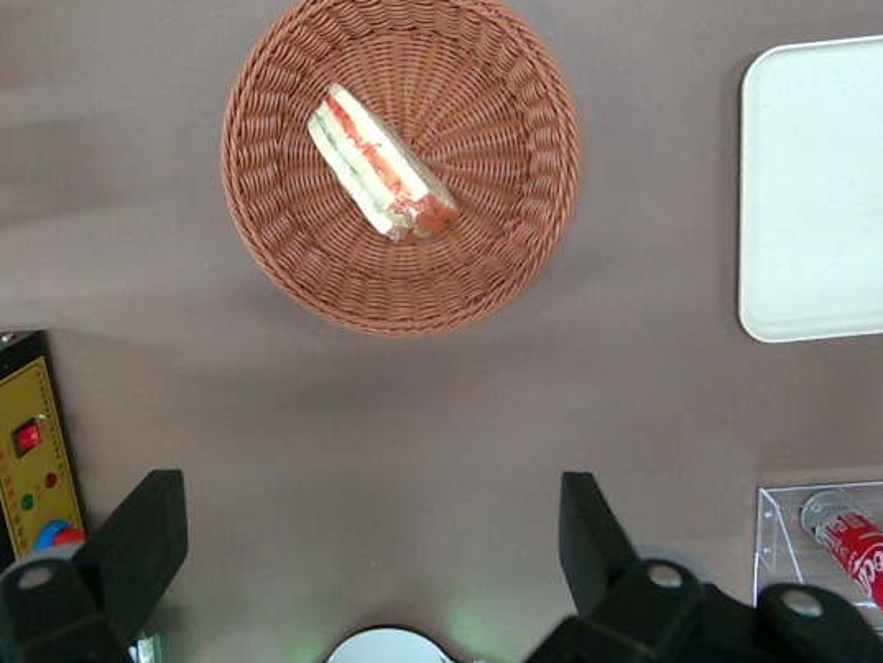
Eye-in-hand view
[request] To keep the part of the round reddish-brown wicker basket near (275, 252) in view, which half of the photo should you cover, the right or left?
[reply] right
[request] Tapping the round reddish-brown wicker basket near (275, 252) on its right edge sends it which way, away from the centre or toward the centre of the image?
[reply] away from the centre
